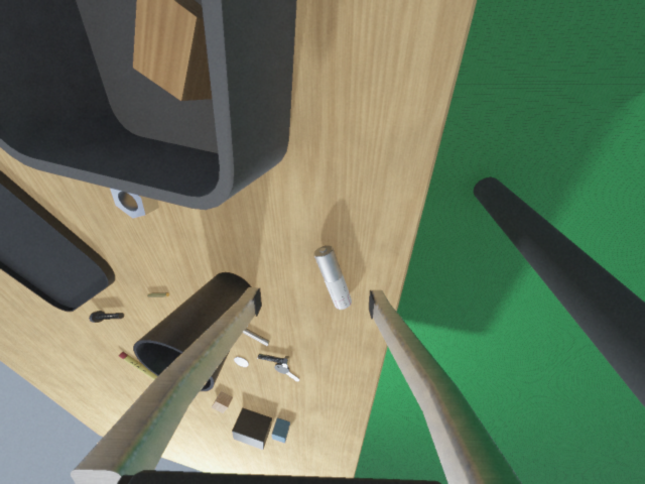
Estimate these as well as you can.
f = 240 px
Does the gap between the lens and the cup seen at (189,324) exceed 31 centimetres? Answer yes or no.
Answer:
no
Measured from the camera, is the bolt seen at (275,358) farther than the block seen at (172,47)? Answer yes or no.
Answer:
yes
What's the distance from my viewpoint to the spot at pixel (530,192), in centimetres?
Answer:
about 87.1 centimetres
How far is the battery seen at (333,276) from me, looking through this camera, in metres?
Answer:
about 0.214 metres
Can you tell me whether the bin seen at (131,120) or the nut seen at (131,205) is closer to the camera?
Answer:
the bin
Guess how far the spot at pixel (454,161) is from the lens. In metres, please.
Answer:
about 0.875 metres
